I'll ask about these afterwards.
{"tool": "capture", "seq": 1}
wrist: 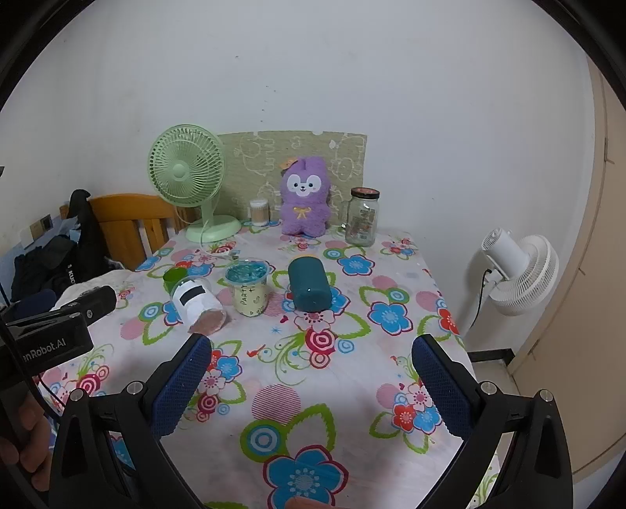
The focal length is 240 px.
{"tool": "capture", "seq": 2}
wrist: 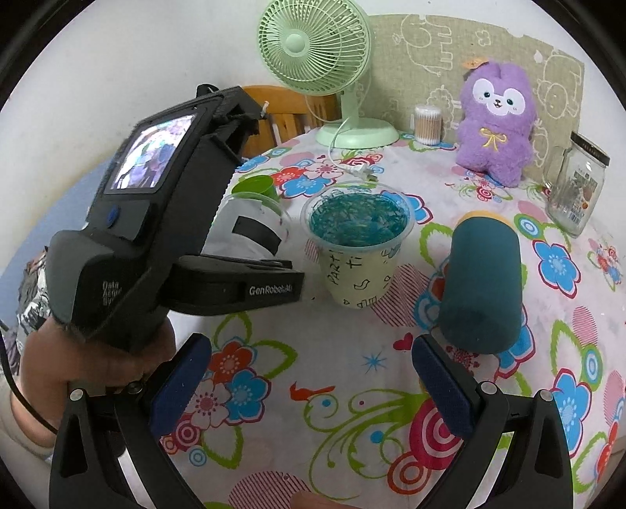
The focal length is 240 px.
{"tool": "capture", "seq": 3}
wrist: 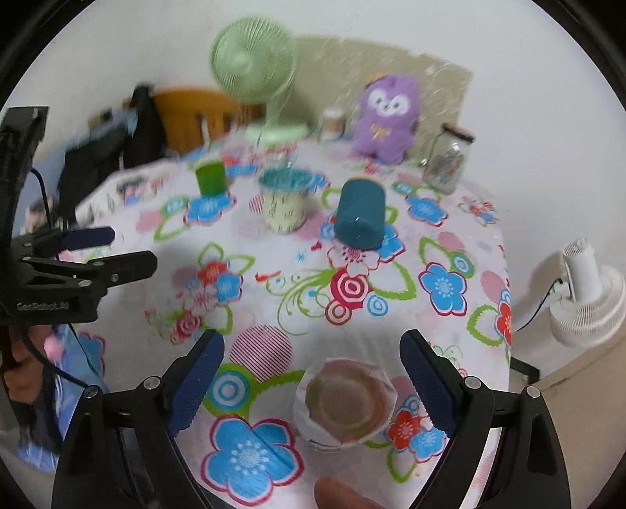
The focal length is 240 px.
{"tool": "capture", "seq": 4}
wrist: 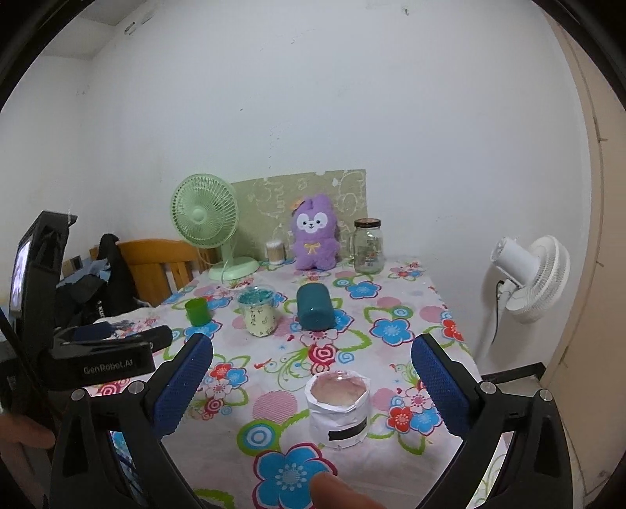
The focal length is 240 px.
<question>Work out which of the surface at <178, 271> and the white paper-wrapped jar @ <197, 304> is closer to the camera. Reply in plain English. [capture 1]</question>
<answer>The white paper-wrapped jar @ <197, 304> is in front.</answer>
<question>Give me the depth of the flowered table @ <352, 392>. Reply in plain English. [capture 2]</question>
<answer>I'd say 147 mm.</answer>
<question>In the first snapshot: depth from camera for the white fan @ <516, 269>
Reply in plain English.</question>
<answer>It's about 536 mm away.</answer>
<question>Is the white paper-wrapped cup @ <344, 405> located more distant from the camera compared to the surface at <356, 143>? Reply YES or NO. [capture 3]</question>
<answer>NO</answer>
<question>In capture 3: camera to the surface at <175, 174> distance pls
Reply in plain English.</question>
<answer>It's roughly 428 mm from the lens.</answer>
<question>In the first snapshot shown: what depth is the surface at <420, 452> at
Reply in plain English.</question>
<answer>Around 192 mm.</answer>
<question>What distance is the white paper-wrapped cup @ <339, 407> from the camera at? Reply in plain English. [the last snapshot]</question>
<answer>About 185 mm.</answer>
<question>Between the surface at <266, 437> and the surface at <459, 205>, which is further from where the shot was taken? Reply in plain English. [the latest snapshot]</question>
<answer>The surface at <459, 205> is the farther one.</answer>
